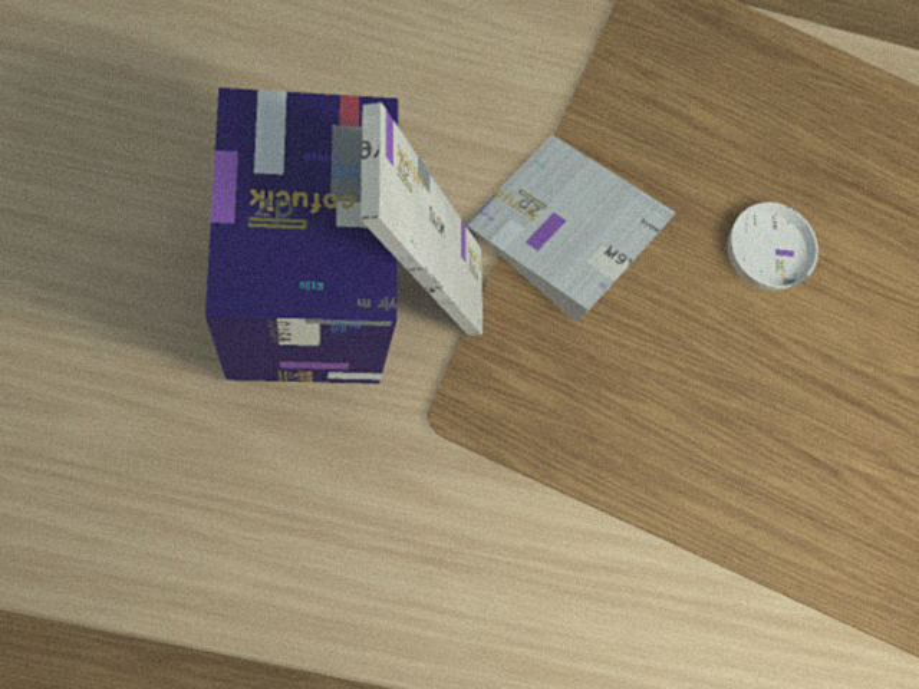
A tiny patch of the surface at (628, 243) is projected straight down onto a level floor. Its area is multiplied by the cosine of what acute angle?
roughly 16 deg
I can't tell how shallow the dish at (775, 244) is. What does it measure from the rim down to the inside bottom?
roughly 0.4 inches
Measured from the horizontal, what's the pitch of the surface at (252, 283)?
roughly 0 deg
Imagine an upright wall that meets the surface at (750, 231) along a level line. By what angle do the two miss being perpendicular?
roughly 0 deg
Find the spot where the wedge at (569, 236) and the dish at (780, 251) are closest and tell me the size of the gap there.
roughly 1.7 inches
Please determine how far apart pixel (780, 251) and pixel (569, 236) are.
roughly 5.9 inches
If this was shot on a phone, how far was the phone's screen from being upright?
roughly 72 deg
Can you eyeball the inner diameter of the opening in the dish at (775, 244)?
roughly 2.3 inches
